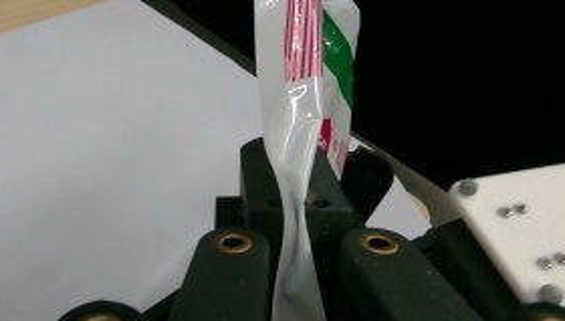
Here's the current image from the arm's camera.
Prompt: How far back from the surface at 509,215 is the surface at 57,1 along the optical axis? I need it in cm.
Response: roughly 37.8 cm

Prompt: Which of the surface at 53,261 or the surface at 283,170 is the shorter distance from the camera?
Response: the surface at 283,170

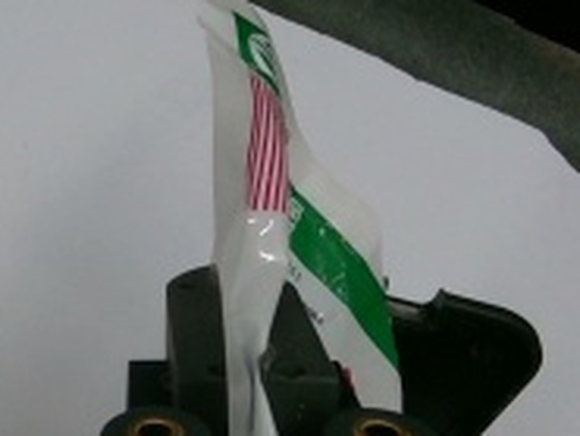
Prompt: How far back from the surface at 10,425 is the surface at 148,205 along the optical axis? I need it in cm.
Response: roughly 8.0 cm

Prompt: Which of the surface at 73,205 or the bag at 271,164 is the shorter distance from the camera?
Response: the bag at 271,164

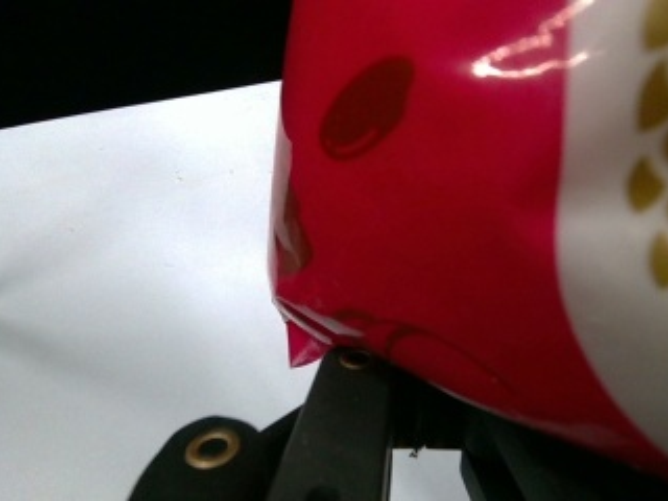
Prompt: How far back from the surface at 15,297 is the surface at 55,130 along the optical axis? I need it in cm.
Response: roughly 12.4 cm

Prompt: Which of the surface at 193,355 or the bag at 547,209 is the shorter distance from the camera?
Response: the bag at 547,209

